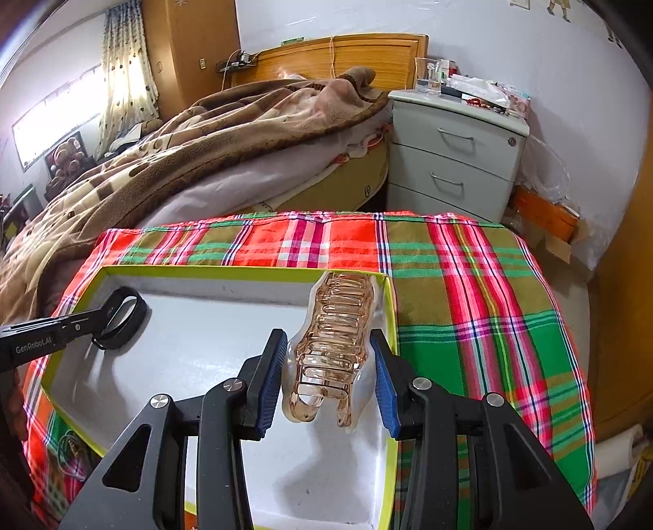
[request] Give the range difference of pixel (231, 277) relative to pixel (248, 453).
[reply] With pixel (248, 453) set to zero depth, pixel (231, 277) sits at 62 millimeters.
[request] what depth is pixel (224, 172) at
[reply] The z-distance from the camera to pixel (224, 172) is 424 millimeters.
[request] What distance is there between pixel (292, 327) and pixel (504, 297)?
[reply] A string stretched from pixel (292, 327) to pixel (504, 297) would measure 168 millimeters.
